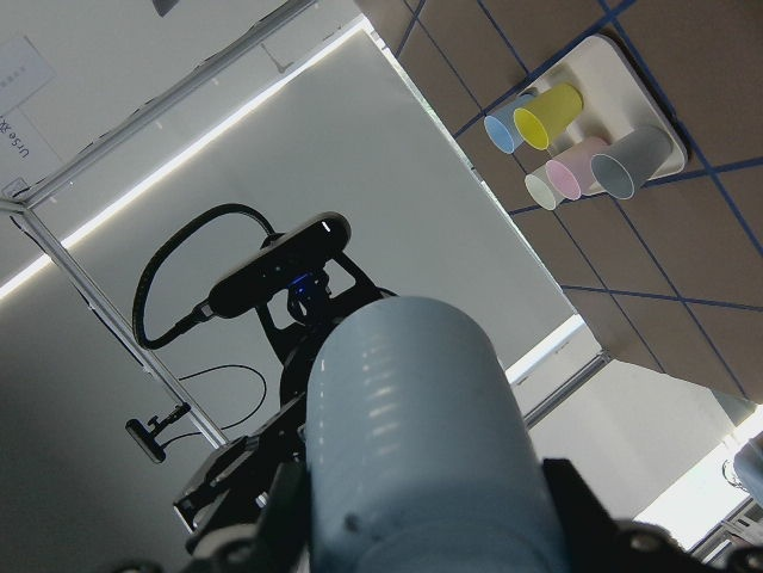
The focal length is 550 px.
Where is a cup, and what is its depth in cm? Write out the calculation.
Position in the image: (546, 116)
Opposite edges: (534, 98), (564, 128)
Apparent size = sqrt((564 - 534)^2 + (128 - 98)^2) = 42 px
True size ≈ 6.6 cm
Distance from the camera = focal length * true size / apparent size = 550 * 6.6 / 42 = 86.4 cm
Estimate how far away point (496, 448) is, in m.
0.12
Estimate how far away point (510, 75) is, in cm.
97.3
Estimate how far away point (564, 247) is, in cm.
126.3
